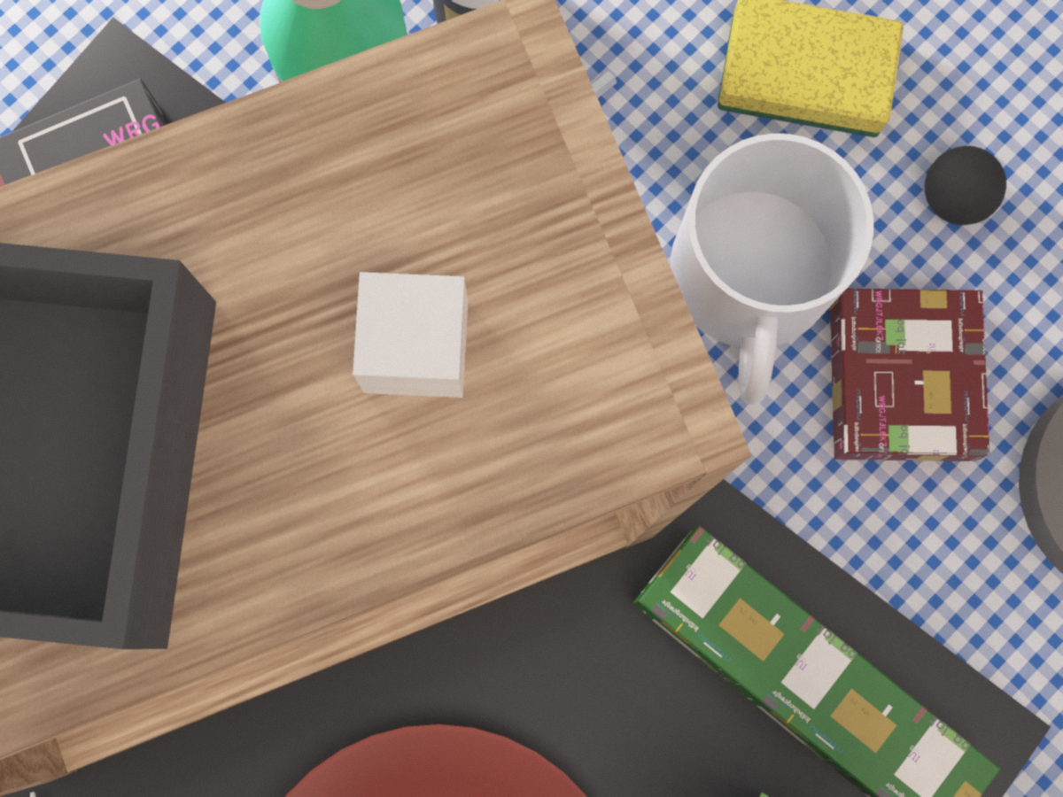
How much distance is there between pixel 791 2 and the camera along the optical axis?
0.726 metres

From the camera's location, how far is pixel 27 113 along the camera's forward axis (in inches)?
28.95

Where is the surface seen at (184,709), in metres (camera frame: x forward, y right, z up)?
(0.670, -0.165, -0.148)

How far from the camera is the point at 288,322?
1.325 feet

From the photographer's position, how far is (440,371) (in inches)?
14.69

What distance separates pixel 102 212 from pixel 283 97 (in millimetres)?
62

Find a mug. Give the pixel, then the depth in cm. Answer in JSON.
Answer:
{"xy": [770, 246], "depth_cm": 72.4}

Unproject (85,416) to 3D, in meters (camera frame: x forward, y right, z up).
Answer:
(0.396, -0.125, -0.005)

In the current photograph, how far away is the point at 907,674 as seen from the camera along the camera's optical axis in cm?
68.9

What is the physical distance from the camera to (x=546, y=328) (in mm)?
404

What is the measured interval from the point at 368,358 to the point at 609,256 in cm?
8.0

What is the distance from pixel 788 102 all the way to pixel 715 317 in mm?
123

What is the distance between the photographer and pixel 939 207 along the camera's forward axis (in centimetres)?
70.8

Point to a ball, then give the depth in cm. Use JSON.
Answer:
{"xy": [965, 185], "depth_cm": 69.5}

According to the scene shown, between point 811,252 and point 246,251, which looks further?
point 811,252

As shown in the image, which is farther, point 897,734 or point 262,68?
point 262,68

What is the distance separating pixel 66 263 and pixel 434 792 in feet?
1.273

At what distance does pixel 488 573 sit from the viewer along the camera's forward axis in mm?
682

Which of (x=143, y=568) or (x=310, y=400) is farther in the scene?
(x=310, y=400)
